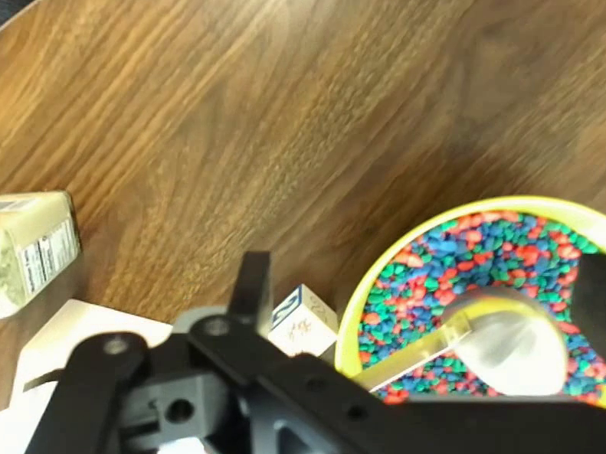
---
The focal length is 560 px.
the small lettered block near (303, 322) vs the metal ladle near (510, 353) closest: The metal ladle
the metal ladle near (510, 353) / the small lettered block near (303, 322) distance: 113 millimetres
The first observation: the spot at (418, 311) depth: 318 millimetres
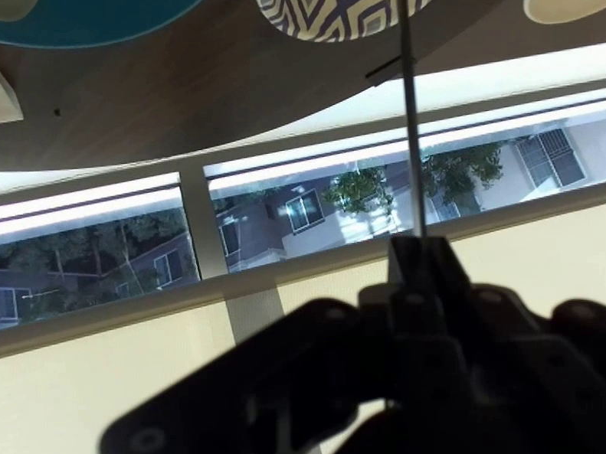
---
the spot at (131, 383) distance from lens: 820 millimetres
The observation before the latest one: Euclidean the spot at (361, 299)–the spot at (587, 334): 146 millimetres
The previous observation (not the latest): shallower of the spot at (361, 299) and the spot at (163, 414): The spot at (163, 414)
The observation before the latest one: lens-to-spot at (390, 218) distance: 333 millimetres
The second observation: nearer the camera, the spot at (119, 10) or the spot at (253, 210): The spot at (119, 10)
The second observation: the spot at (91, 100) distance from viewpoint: 479 millimetres
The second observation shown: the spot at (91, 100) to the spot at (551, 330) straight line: 447 millimetres
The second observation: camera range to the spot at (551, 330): 119 millimetres
